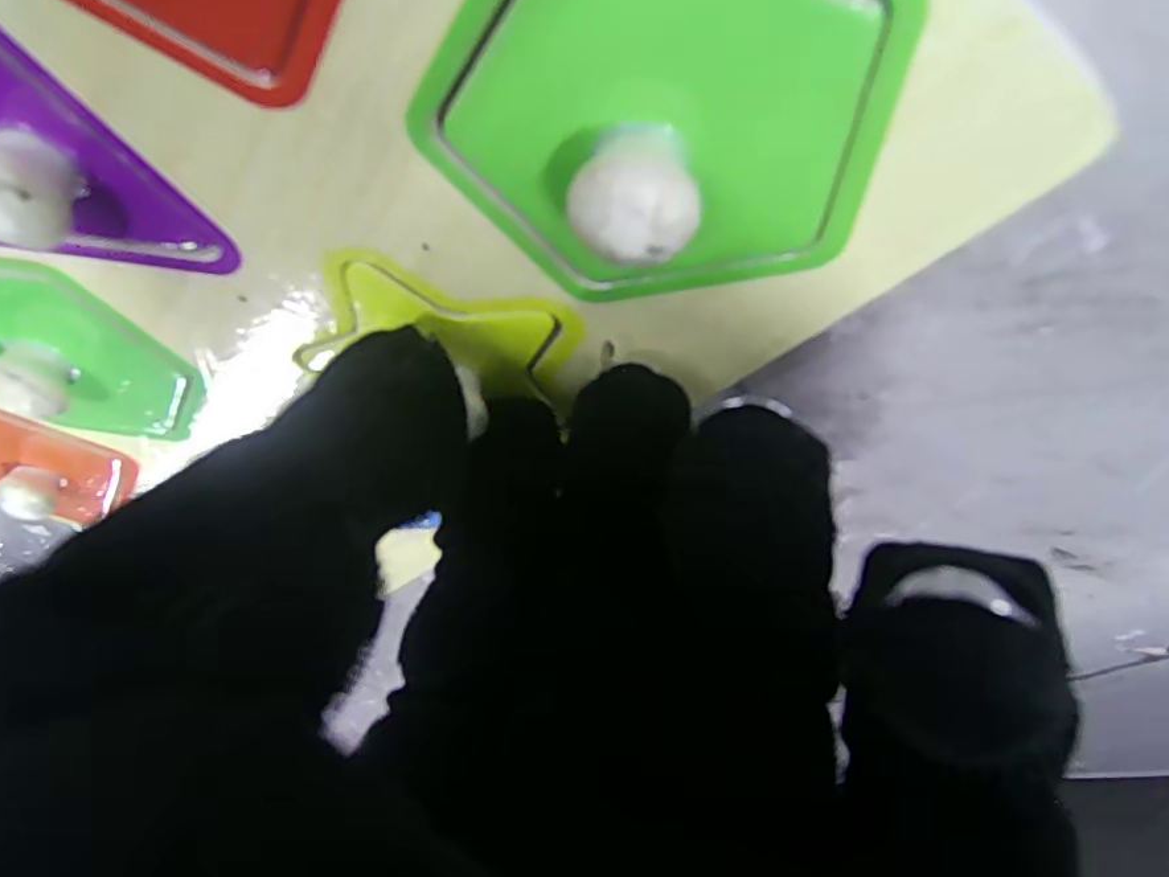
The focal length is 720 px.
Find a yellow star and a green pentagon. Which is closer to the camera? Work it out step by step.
Yellow star: at (496, 336), depth ≈ 10.7 cm
Green pentagon: at (753, 113), depth ≈ 7.2 cm
Comparison: 7.2 < 10.7
Answer: green pentagon
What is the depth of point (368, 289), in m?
0.10
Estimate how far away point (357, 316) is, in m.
0.11
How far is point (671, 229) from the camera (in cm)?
7.4
